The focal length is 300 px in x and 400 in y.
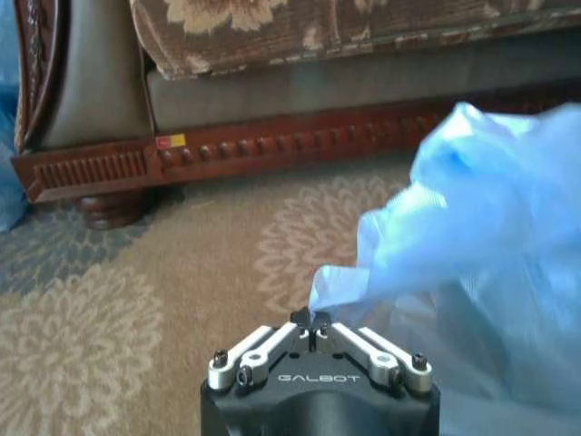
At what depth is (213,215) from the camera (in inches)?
27.34

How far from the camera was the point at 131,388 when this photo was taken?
1.357 feet

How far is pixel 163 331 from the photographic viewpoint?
47.9 centimetres

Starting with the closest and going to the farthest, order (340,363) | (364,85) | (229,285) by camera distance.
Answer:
(340,363), (229,285), (364,85)

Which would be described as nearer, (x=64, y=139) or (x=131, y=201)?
(x=64, y=139)

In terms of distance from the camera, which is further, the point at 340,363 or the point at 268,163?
the point at 268,163

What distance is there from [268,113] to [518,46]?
554 millimetres

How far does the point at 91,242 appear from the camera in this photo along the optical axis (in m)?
0.649

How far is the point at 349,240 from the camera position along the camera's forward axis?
23.97 inches

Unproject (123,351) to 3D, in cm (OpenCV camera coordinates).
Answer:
(-26.7, 15.2, 45.6)

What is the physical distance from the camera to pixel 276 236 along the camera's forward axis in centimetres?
63.0

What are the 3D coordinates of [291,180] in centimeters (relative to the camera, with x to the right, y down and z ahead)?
(-0.8, -7.9, 77.9)

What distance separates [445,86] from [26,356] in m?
0.864

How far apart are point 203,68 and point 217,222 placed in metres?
0.266

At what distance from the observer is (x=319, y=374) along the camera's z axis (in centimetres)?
12.3

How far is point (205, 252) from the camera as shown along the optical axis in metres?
0.609

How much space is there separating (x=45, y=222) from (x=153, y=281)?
375 millimetres

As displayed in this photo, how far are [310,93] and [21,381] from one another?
0.598m

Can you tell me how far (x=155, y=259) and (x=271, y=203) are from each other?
27.1 cm

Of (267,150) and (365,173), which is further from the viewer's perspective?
(365,173)

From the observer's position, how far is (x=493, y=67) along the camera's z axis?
0.652 m

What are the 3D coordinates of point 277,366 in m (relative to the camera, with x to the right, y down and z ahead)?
(-0.008, 0.049, 0.132)

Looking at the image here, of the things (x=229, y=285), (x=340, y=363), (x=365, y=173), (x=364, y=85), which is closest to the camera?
(x=340, y=363)
